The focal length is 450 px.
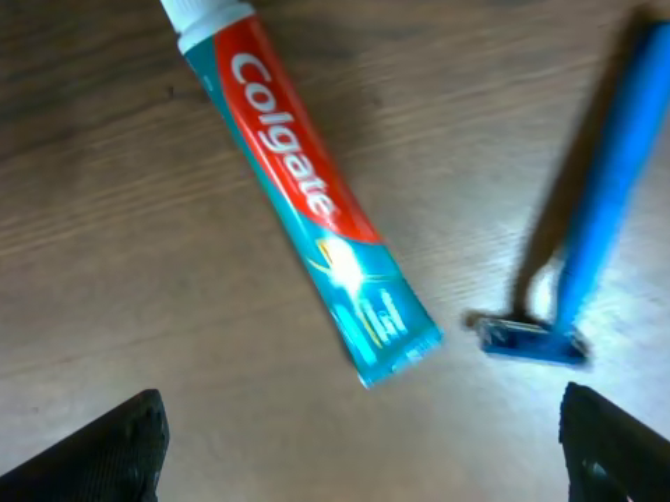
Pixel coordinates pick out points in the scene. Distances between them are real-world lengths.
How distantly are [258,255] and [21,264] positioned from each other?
0.262 feet

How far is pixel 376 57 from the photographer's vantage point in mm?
131

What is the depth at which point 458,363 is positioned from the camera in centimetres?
17.4

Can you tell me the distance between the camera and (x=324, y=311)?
0.537 ft

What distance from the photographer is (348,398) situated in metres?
0.18

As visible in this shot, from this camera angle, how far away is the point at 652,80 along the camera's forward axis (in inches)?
4.89

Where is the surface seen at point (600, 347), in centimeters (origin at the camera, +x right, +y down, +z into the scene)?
(10.4, 3.8, 17.3)

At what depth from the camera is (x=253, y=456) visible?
0.623 ft

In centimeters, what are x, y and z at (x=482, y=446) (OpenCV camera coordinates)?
(6.3, 8.4, 19.1)

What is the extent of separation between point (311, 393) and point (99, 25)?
0.14 meters

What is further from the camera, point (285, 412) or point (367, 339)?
point (285, 412)

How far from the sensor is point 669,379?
18.0cm

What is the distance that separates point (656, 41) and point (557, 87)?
2.7 centimetres

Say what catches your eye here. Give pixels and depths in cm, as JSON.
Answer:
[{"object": "blue razor", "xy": [598, 195], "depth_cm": 13.7}, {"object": "toothpaste tube", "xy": [303, 188], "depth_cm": 12.6}]

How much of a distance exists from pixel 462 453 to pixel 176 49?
0.19m

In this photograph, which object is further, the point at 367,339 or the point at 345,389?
the point at 345,389

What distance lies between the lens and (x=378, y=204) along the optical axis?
14.9 cm

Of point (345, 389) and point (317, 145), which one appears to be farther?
point (345, 389)
